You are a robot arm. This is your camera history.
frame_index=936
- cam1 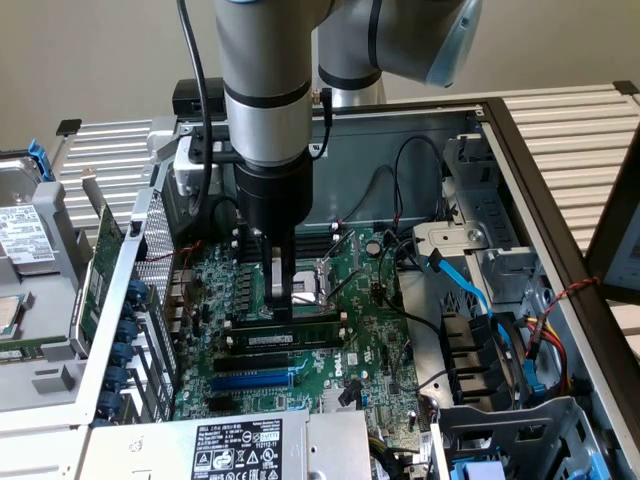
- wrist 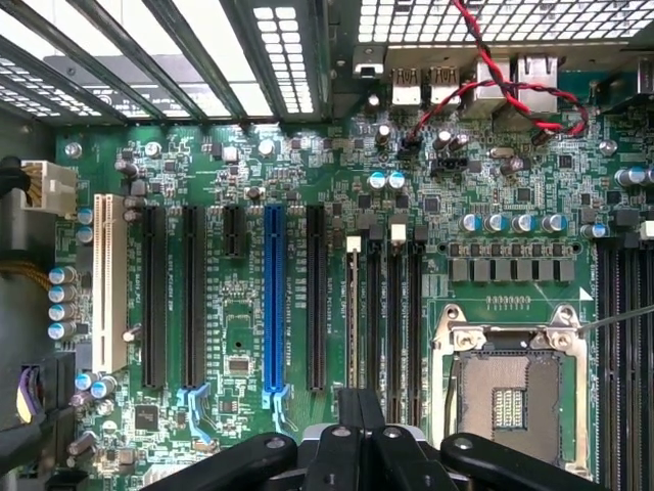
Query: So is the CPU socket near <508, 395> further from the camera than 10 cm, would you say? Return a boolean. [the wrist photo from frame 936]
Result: true
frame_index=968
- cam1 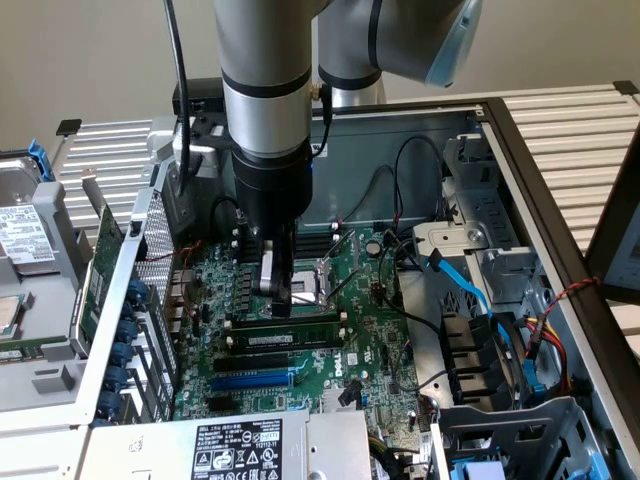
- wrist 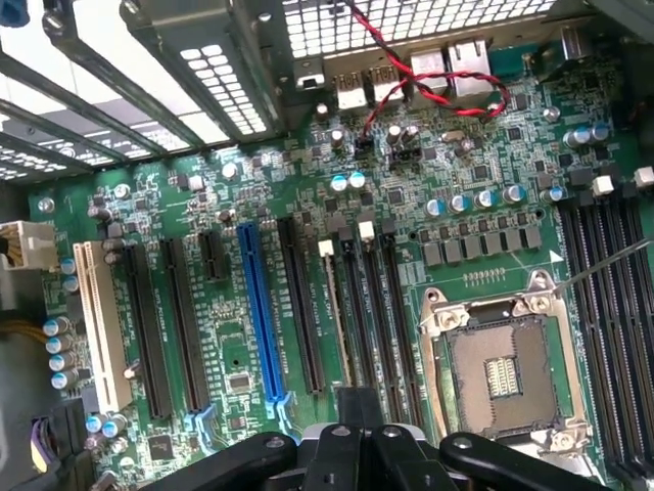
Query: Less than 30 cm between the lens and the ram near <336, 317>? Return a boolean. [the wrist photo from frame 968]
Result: true
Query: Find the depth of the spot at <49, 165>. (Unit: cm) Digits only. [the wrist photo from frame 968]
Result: 19.4
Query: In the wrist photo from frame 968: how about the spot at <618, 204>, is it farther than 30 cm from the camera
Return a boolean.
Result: false
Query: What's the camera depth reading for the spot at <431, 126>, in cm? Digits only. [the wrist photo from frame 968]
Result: 21.1
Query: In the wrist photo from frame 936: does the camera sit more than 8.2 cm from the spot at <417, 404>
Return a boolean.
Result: true
